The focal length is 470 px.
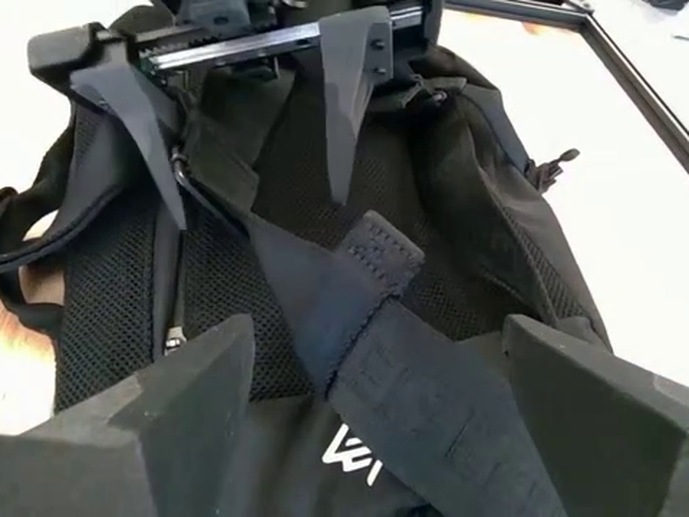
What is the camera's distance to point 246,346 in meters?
0.097

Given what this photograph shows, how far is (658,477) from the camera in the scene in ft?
0.206

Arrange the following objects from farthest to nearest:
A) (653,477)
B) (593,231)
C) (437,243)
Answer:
(593,231) > (437,243) > (653,477)

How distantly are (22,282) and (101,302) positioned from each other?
0.098m

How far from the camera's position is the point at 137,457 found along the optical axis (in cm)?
5.4

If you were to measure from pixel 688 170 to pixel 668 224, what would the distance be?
111 millimetres

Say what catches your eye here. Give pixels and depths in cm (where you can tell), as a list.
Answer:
- wide strap (375, 273)
- small white logo (348, 453): 17.7 cm

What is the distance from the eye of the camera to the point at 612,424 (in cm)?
7.1

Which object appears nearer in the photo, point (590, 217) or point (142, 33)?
point (142, 33)

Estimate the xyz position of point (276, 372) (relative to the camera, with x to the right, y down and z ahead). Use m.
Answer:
(-0.029, 0.048, 0.196)

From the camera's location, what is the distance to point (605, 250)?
0.411m

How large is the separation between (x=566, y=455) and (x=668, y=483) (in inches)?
0.88

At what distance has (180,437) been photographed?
0.214 ft

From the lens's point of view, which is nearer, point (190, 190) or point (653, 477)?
point (653, 477)

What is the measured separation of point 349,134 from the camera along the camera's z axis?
0.196 metres

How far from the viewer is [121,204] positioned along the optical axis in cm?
23.6

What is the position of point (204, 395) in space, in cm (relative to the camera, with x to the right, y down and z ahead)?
(-2.2, 2.2, 7.3)

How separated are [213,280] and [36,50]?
125 millimetres
